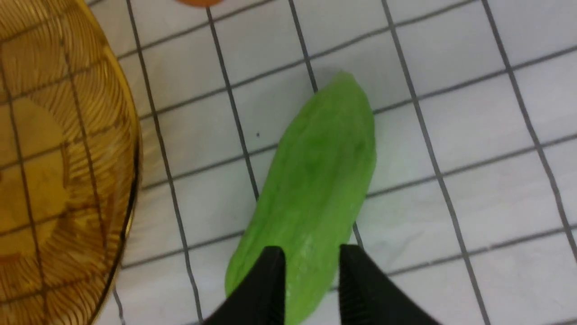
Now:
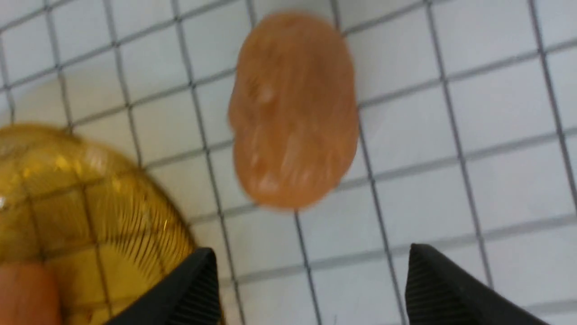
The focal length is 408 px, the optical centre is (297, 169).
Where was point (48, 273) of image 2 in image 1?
out of view
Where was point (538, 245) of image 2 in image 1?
[444, 42]
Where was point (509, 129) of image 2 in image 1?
out of view
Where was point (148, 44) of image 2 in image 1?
out of view
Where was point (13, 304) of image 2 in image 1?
out of view
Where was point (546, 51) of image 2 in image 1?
out of view
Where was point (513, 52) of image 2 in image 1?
out of view
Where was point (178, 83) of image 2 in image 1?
out of view
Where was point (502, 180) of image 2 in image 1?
out of view
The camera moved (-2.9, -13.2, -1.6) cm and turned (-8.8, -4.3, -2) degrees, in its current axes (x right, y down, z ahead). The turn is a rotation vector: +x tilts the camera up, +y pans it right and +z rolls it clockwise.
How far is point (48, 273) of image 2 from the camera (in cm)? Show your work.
In image 1: out of view, so can't triangulate
Depth ≈ 27.9 cm
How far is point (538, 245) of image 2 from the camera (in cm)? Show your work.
In image 1: (444, 42)
Lens distortion: small
With the camera's turn undone = (444, 42) rotated by (8.8, 4.3, 2) degrees = (496, -30)
Parallax in y = -30 − 245 = -275 px
Pixels from centre = -30 − 169 = -199 px
Depth = (focal length × move down − pixels from centre × move ahead) / parallax = (408 × (-13.2) − (-199) × (-1.6)) / (-275) = (-5385.6 − 318.4) / (-275) = -5704 / (-275) = 20.7 cm
